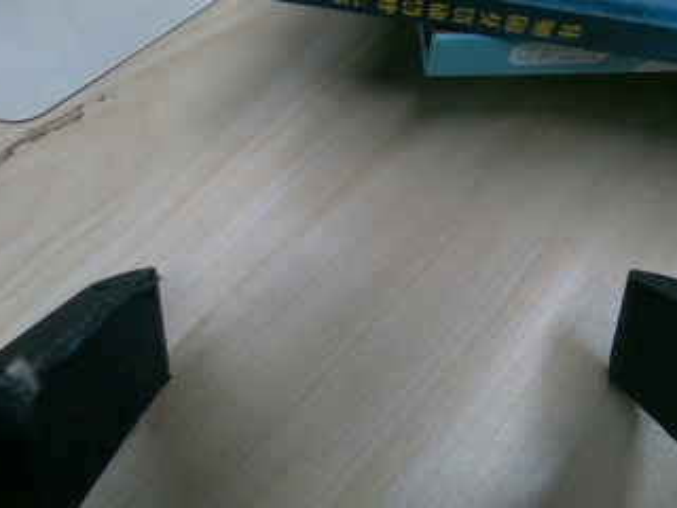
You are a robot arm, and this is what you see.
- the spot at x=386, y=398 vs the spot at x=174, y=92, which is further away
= spot at x=174, y=92
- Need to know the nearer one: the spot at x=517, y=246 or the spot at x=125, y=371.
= spot at x=125, y=371
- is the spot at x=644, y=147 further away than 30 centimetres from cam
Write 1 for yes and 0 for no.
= 0
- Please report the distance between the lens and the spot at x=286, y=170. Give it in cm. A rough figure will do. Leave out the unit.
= 12
